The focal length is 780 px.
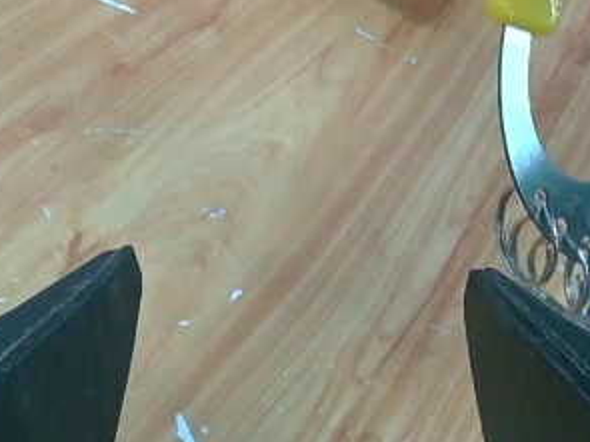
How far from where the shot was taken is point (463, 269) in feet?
1.231

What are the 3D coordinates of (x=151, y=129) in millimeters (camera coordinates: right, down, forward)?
(-70, -45, 382)

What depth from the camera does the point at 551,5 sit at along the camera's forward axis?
6.22 inches

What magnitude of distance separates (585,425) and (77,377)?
69 mm

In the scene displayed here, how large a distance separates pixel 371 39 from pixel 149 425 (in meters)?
0.257

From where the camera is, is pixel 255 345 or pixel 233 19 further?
pixel 233 19

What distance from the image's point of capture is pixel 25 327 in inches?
4.19

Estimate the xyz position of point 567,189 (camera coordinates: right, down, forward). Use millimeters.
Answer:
(57, -7, 162)

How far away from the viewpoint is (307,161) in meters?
0.392

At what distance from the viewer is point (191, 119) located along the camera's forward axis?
1.284 feet

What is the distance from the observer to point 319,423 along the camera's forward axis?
31.9cm

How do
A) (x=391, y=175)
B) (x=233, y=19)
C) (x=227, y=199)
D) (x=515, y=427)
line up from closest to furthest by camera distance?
1. (x=515, y=427)
2. (x=227, y=199)
3. (x=391, y=175)
4. (x=233, y=19)

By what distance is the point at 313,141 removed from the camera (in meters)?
0.400

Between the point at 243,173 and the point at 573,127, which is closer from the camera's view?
the point at 243,173

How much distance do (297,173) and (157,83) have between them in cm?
8.7

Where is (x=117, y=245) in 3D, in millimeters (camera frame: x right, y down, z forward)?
(-78, 10, 343)

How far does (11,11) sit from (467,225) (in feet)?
0.857

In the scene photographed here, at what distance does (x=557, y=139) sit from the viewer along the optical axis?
43.9 centimetres

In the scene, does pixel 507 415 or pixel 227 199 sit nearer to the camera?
pixel 507 415

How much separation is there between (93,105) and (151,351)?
13.3cm

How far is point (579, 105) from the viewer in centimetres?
46.0

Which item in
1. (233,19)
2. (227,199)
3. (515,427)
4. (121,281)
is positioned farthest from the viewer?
(233,19)

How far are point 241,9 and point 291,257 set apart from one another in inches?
6.46
